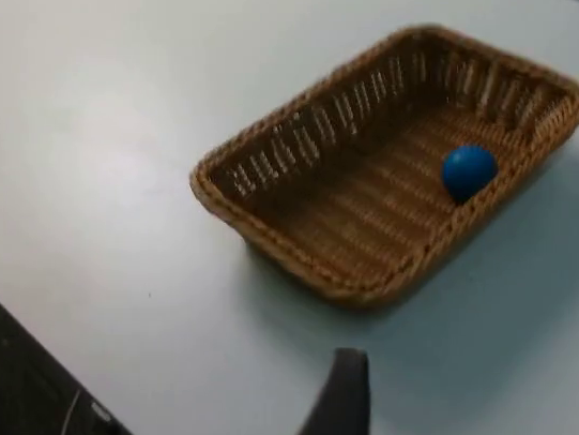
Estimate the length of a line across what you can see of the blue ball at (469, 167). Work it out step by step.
Real size ~ 4.3 cm
Endpoints: (445, 186), (489, 153)
Apparent size = sqrt((489 - 445)**2 + (186 - 153)**2) = 55 px
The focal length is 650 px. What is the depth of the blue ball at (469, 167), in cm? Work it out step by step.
Depth = focal length * real size / apparent size = 650 * 4.3 / 55 = 50.8 cm
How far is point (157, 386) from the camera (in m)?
0.445
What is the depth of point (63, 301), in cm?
50.0
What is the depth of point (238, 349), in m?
0.462
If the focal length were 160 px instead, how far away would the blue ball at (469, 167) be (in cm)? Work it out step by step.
Depth = focal length * real size / apparent size = 160 * 4.3 / 55 = 12.5 cm
